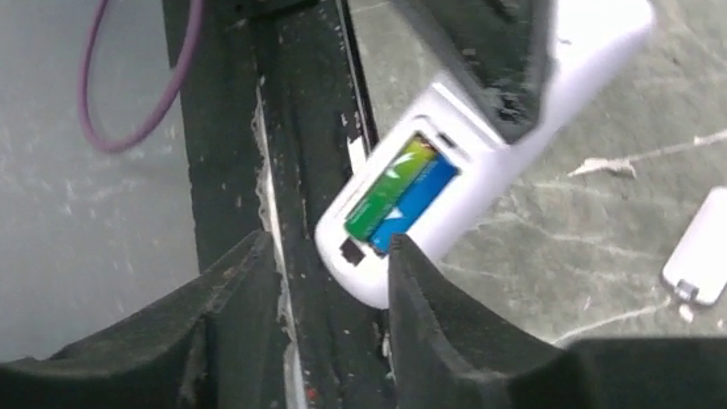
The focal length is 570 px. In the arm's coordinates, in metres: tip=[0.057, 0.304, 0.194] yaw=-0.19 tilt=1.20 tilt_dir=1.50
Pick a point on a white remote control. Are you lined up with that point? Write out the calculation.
White remote control: at (442, 167)
Where the gripper would land if it went straight down: (433, 304)
Gap right in the image ≈ 0.025 m
Gap up in the image ≈ 0.032 m
Image right, in the arm's axes = (cos(yaw), sin(yaw)) = (cos(-0.19), sin(-0.19)) = (0.982, -0.189)
Image up, in the arm's axes = (-sin(yaw), cos(yaw)) = (0.189, 0.982)
Move = gap right × image right + gap up × image up = 0.025 × (0.982, -0.189) + 0.032 × (0.189, 0.982) = (0.031, 0.027) m
Goal = tip + move = (0.057, 0.304) + (0.031, 0.027) = (0.088, 0.331) m
Length of the move = √(0.031² + 0.027²) = 0.041 m
Lined up (within 0.02 m)? 0.041 ≥ 0.02, so no
